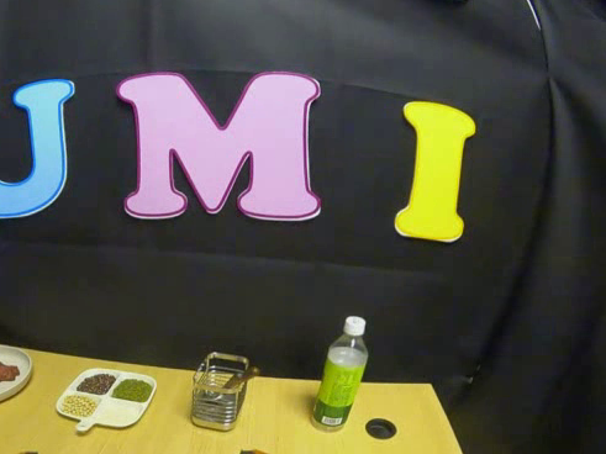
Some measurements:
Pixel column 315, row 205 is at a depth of 72.7 centimeters.
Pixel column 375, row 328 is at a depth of 79.2 centimeters.
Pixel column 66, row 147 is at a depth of 65.4 centimeters.
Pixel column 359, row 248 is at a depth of 75.3 centimeters.
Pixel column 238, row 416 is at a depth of 56.9 centimeters.
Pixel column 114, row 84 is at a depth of 64.0 centimeters.
